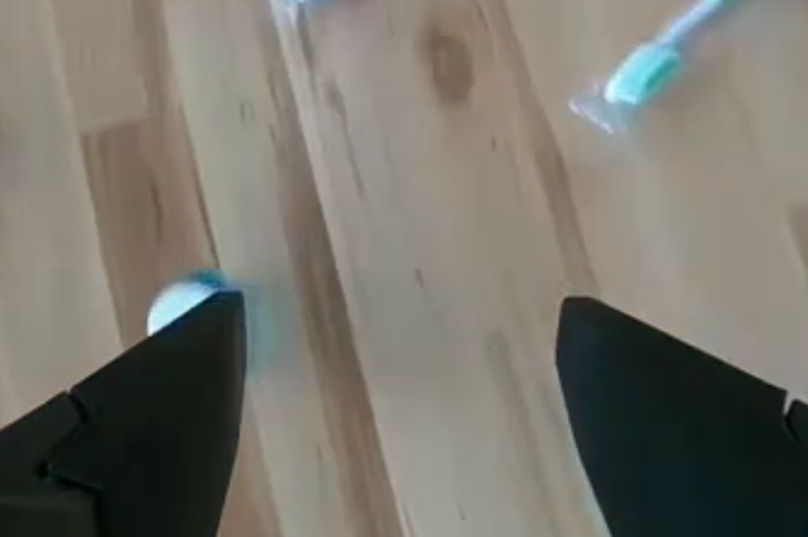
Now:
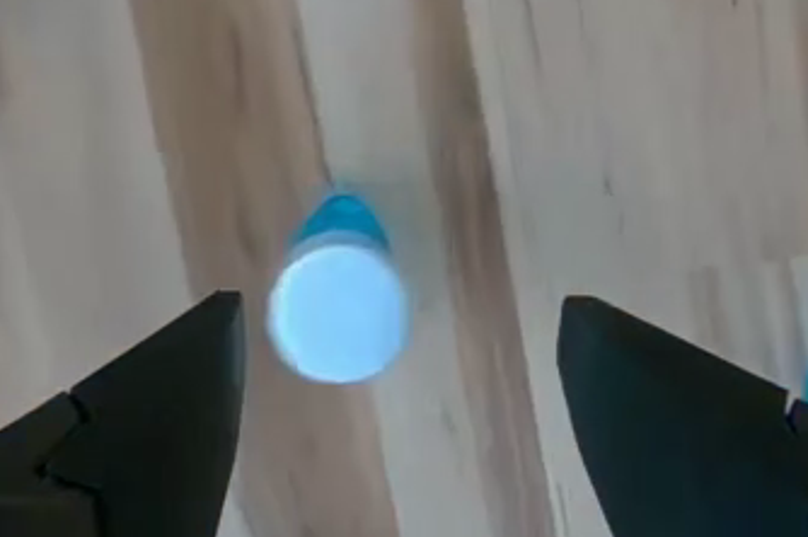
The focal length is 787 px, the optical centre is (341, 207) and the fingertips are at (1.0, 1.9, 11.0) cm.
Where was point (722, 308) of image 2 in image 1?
[512, 365]
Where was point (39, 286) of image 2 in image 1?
[18, 371]
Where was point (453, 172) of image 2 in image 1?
[309, 276]
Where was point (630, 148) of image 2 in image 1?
[432, 252]
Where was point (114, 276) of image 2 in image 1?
[70, 362]
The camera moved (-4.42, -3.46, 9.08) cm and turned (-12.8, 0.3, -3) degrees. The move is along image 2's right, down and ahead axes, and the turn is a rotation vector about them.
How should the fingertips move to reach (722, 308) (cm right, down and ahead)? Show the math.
Match in image 1: (512, 365)
Lens distortion: small
Without the rotation = (512, 365) rotated by (12.8, -0.3, 3) degrees = (500, 196)
Shift in x = 500 - 722 = -222 px
Pixels from centre = 500 - 341 = 159 px
Depth = (focal length × move right - pixels from centre × move ahead) / shift = (787 × (-4.42) - 159 × 9.08) / (-222) = (-3478.54 - 1443.72) / (-222) = -4922.26 / (-222) = 22.2 cm
Right of the camera = (x - centre x) × depth / focal length = (722 - 341) × 22.2 / 787 = 10.7 cm
Down from the camera = (y - centre y) × depth / focal length = (308 - 207) × 22.2 / 787 = 2.8 cm
Offset = (right, down, depth) - fingertips = (10.7, 2.8, 22.2) - (1.0, 1.9, 11.0) = (9.7, 0.9, 11.2) cm
Between the fingers? no
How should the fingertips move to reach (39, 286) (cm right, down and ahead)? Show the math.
Match in image 1: (18, 371)
Lens distortion: small
Without the rotation = (18, 371) rotated by (12.8, -0.3, 3) degrees = (16, 176)
Shift in y = 176 - 286 = -110 px
Pixels from centre = 176 - 207 = -31 px
Depth = (focal length × move down - pixels from centre × move ahead) / shift = (787 × (-3.46) - (-31) × 9.08) / (-110) = (-2723.02 - (-281.48)) / (-110) = -2441.54 / (-110) = 22.2 cm
Right of the camera = (x - centre x) × depth / focal length = (39 - 341) × 22.2 / 787 = -8.5 cm
Down from the camera = (y - centre y) × depth / focal length = (286 - 207) × 22.2 / 787 = 2.2 cm
Offset = (right, down, depth) - fingertips = (-8.5, 2.2, 22.2) - (1.0, 1.9, 11.0) = (-9.5, 0.3, 11.2) cm
Between the fingers? no
